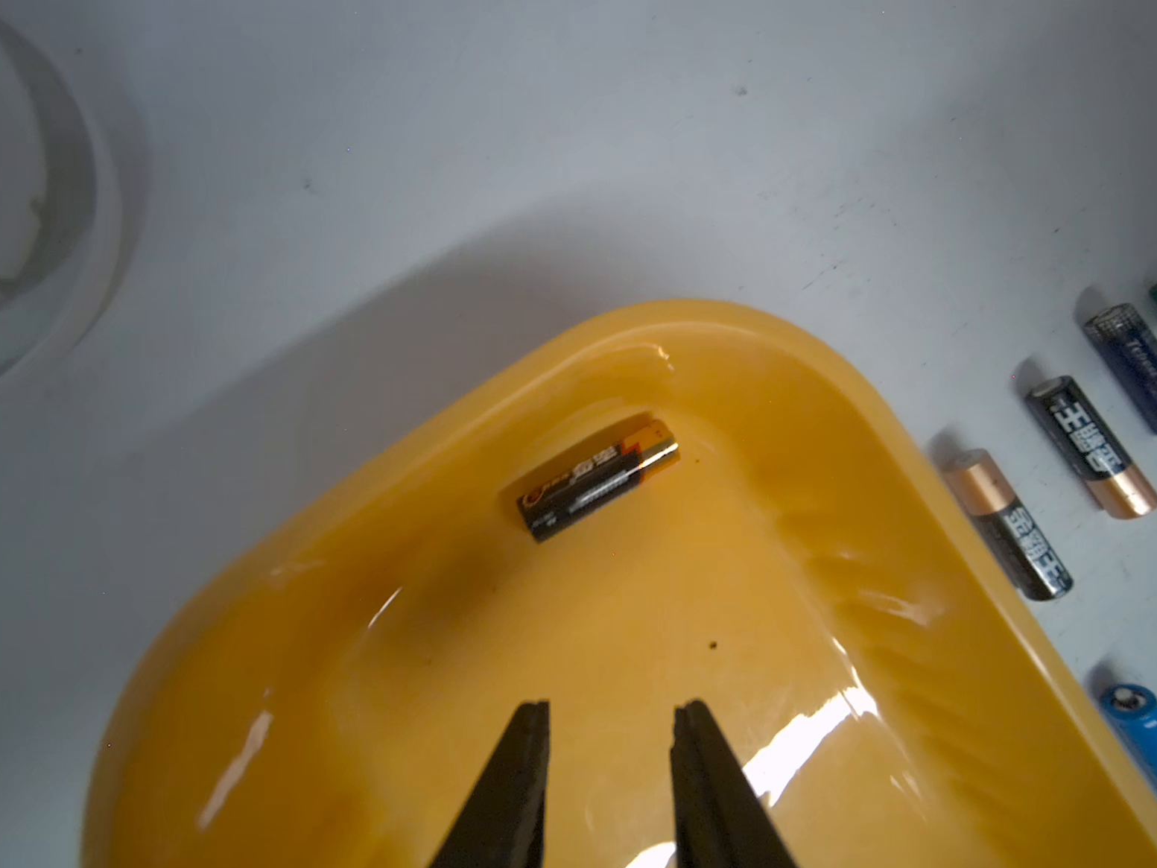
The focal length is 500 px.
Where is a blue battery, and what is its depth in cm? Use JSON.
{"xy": [1126, 343], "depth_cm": 17.1}
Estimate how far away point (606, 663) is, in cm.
15.1
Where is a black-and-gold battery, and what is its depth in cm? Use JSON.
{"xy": [629, 460], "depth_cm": 14.5}
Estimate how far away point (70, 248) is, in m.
0.135
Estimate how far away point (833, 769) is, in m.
0.155
